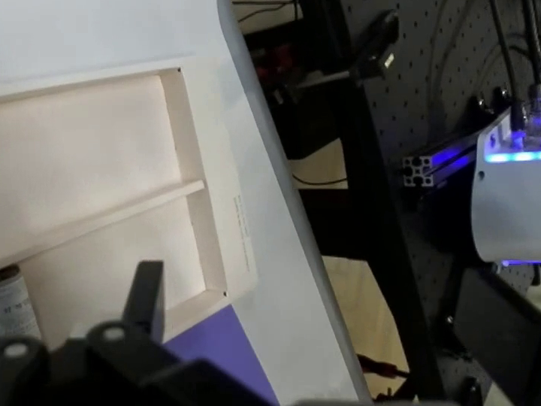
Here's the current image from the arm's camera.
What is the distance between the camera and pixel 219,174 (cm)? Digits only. 41
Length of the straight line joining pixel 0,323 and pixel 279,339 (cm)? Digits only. 29
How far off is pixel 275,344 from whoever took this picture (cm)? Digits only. 51
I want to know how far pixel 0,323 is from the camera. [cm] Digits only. 28
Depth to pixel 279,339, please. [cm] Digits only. 52
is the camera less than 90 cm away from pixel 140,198 yes
